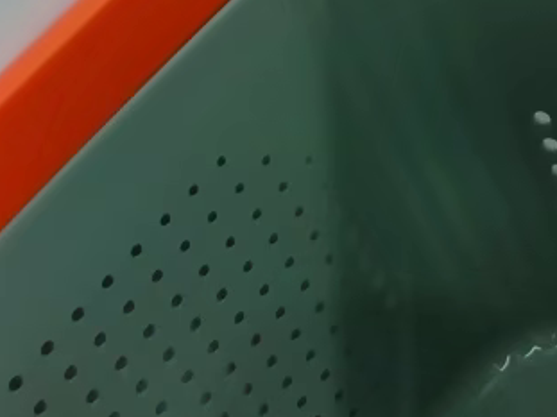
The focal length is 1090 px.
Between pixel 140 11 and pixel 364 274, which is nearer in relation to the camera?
pixel 140 11

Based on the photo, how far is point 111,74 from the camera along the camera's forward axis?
0.240 meters

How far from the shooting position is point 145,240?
262 millimetres

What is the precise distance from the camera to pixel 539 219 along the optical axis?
0.314 metres

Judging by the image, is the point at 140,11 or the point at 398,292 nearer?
the point at 140,11

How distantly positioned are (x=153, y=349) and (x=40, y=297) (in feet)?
0.133

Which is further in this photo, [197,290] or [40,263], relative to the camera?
[197,290]

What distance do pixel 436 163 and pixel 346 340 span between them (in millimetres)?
62

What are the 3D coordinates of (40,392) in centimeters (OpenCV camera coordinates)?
(-5.5, 4.2, 25.4)

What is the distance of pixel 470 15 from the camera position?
26.4 cm

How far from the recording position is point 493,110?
28.8 centimetres

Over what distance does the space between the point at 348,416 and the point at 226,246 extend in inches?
3.41

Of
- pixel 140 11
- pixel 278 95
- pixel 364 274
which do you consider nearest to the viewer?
pixel 140 11

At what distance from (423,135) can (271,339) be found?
0.231ft

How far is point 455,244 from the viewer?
32.4 centimetres

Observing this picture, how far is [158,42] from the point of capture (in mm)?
245

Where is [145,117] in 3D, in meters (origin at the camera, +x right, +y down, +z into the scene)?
(-0.031, -0.021, 0.250)

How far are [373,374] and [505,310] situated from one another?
4.6 centimetres

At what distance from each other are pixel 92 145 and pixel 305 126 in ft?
0.213

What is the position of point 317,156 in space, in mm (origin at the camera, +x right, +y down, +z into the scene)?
(11, -14, 292)

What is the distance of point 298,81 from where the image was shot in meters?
0.274

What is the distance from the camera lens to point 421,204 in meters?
0.312

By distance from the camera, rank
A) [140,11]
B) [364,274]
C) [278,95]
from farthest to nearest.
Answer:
1. [364,274]
2. [278,95]
3. [140,11]
